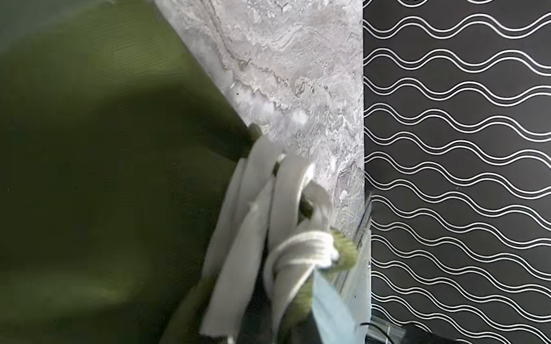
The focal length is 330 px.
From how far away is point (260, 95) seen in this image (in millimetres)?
224

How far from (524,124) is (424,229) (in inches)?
8.73

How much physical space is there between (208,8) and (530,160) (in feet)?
1.53

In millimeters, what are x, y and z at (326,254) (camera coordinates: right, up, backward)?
(13, -20, -89)

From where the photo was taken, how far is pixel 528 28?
1.197 ft

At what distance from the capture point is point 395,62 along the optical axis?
461 mm

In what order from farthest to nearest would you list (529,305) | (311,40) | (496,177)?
(529,305) > (496,177) > (311,40)

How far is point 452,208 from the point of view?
0.52 meters

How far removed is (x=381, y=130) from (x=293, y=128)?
294mm

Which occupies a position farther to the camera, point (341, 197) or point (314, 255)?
point (341, 197)

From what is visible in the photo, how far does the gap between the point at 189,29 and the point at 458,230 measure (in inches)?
20.74

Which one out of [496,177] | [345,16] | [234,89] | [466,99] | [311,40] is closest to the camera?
[234,89]

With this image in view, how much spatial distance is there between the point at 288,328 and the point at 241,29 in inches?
6.48

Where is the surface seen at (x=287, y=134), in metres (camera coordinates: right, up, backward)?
(0.010, 0.031, -0.270)

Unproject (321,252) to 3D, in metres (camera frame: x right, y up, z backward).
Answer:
(0.012, -0.019, -0.089)

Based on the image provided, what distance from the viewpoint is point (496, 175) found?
1.518 feet

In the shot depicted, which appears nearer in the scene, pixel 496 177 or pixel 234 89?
pixel 234 89

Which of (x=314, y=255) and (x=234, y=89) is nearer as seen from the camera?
(x=314, y=255)

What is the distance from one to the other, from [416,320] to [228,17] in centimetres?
67.0

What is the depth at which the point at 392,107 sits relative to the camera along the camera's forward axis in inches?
19.49

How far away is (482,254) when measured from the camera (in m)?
0.53

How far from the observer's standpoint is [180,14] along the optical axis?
6.03 inches

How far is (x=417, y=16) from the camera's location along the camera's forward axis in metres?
0.42
